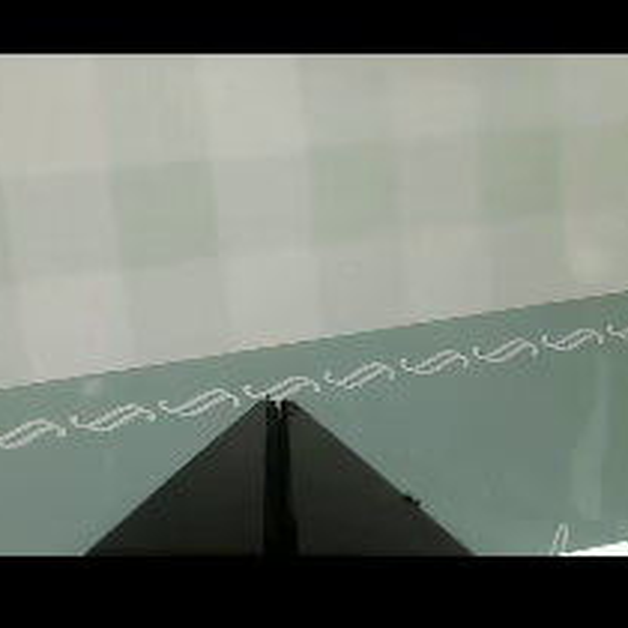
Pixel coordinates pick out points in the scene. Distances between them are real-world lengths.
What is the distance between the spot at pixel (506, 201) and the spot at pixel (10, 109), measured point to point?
Roughly 0.207 m

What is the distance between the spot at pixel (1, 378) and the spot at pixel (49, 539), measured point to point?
Roughly 0.067 m

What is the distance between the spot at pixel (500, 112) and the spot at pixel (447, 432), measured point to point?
Roughly 0.143 m

